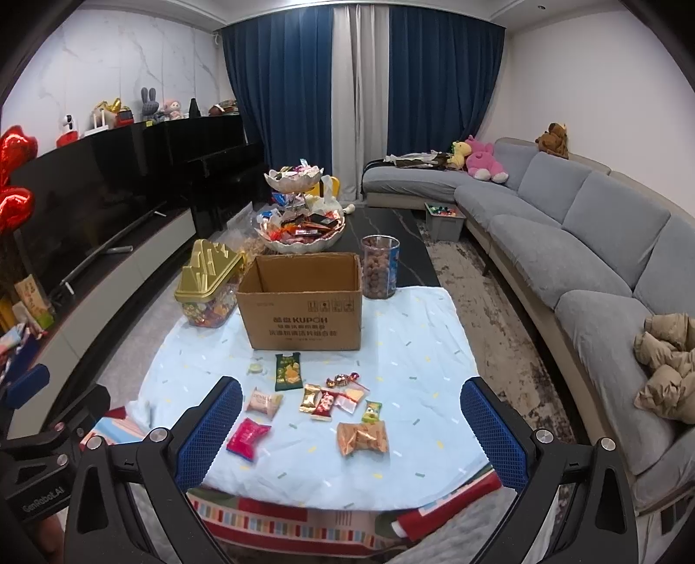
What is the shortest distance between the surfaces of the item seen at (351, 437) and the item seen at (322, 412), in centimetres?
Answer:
2.6
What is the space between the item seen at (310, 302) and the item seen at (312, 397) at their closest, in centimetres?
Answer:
8.5
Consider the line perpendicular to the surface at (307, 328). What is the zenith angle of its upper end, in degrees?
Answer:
88
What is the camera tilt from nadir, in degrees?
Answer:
57
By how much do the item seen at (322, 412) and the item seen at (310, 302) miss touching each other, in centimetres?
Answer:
10.1
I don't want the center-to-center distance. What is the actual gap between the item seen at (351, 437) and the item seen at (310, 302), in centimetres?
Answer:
16.9
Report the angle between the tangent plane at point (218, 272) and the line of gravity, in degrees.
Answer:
36
